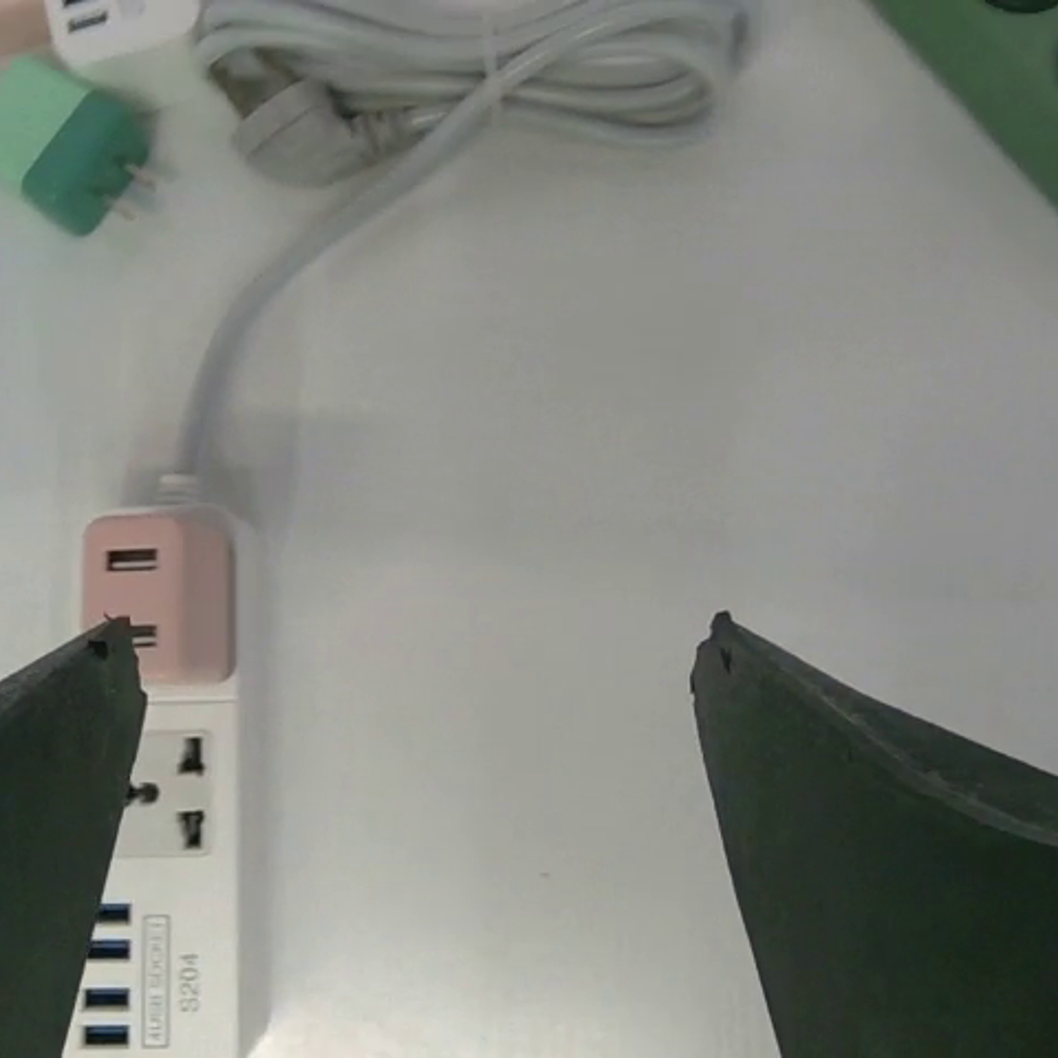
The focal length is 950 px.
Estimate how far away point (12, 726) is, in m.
0.100
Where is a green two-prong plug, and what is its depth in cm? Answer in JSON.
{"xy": [54, 133], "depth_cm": 29.7}
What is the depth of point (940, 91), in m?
0.306
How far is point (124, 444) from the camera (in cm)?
30.8
